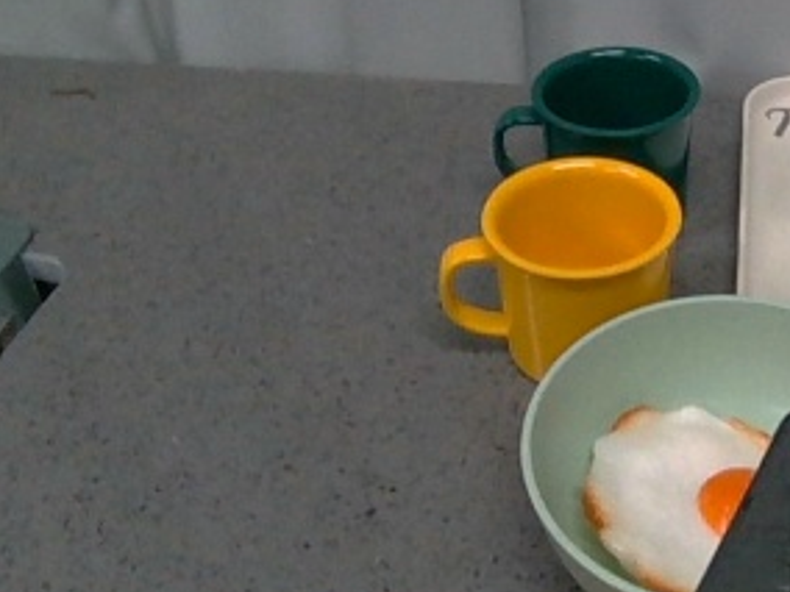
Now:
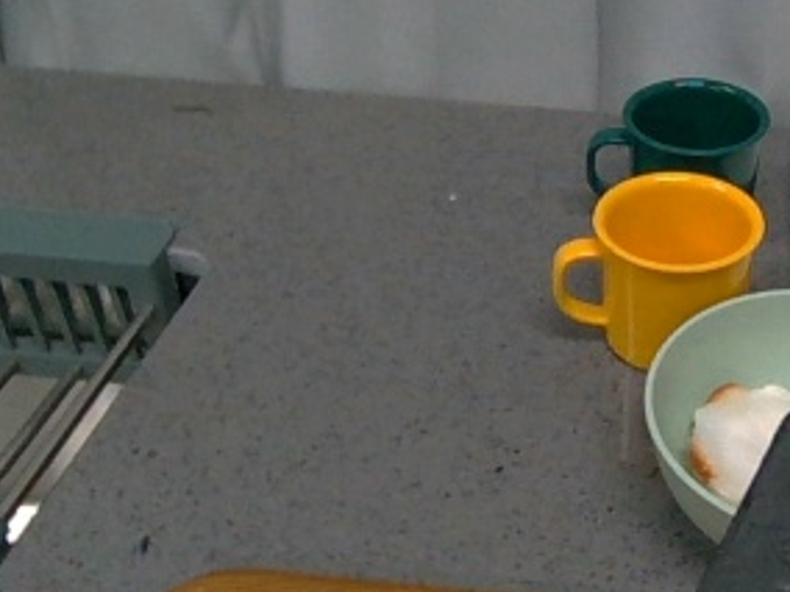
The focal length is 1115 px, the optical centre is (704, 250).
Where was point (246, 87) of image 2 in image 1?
[137, 66]
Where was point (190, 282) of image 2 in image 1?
[47, 290]
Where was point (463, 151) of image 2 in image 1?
[370, 133]
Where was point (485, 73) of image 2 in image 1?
[399, 45]
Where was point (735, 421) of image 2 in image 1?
[641, 453]
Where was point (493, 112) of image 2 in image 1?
[409, 88]
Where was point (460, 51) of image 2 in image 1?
[369, 21]
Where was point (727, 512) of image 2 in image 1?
[605, 584]
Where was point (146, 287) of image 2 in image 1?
out of view
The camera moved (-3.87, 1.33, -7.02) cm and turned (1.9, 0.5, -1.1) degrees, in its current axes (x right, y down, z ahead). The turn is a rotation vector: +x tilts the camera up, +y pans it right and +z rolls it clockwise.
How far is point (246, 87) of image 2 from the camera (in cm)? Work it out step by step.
Same point in image 1: (137, 66)
Lens distortion: small
Without the rotation = (137, 66) rotated by (-1.9, -0.5, 1.1) degrees = (131, 92)
Shift in x = 131 - 246 = -115 px
Pixels from centre = 131 - 704 = -573 px
Depth = (focal length * move right - pixels from centre * move ahead) / shift = (1115 * (-3.87) - (-573) * (-7.02)) / (-115) = (-4315.05 - 4022.46) / (-115) = -8337.51 / (-115) = 72.5 cm
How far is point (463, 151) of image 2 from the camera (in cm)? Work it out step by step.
Same point in image 1: (370, 133)
Lens distortion: small
Without the rotation = (370, 133) rotated by (-1.9, -0.5, 1.1) degrees = (362, 164)
Shift in x = 362 - 463 = -101 px
Pixels from centre = 362 - 704 = -342 px
Depth = (focal length * move right - pixels from centre * move ahead) / shift = (1115 * (-3.87) - (-342) * (-7.02)) / (-101) = (-4315.05 - 2400.84) / (-101) = -6715.89 / (-101) = 66.5 cm
